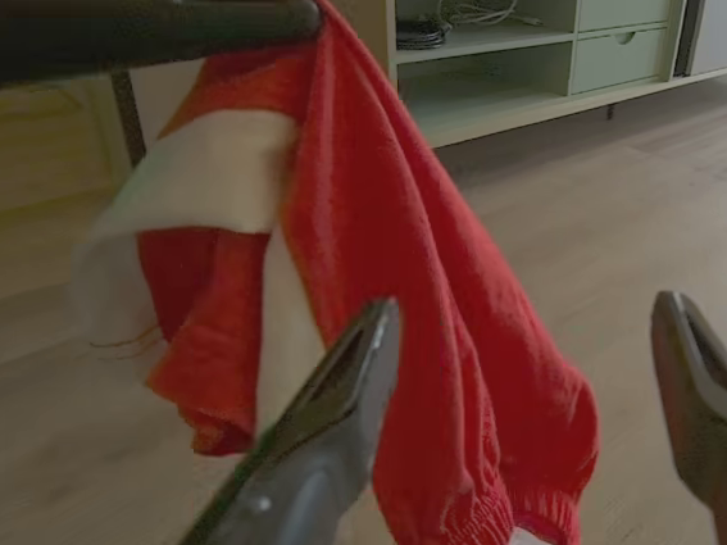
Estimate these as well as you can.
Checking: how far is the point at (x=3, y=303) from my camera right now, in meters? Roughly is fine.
About 1.22 m
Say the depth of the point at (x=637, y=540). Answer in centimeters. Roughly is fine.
About 68 cm
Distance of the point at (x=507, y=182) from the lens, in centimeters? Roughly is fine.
About 151 cm
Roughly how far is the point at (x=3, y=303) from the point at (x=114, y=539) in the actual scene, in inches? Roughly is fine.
About 23 in
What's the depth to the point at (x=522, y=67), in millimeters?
About 1564 mm
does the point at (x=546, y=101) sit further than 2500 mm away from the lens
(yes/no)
No
